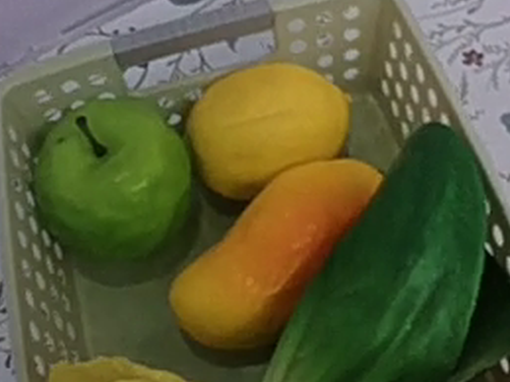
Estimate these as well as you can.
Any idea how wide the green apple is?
A grasp on the green apple requires a jaw opening of about 0.072 m.
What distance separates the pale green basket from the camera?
The pale green basket sits 0.340 m from the camera.
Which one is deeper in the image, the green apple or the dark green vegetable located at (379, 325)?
Of the dark green vegetable located at (379, 325) and the green apple, the one sitting further away is the green apple.
